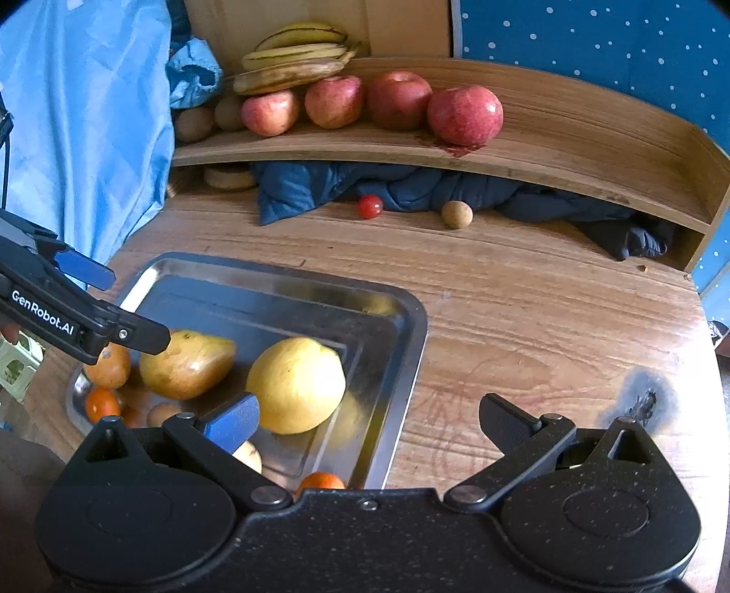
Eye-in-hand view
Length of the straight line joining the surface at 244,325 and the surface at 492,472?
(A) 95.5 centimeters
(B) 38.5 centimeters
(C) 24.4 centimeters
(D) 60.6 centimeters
C
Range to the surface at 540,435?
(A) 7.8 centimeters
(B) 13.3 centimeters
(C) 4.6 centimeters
A
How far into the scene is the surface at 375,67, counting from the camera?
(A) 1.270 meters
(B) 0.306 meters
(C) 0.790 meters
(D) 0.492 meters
B
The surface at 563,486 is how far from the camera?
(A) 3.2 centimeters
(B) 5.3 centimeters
B
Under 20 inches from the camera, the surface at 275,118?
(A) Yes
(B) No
A
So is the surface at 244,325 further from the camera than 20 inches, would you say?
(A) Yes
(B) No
B
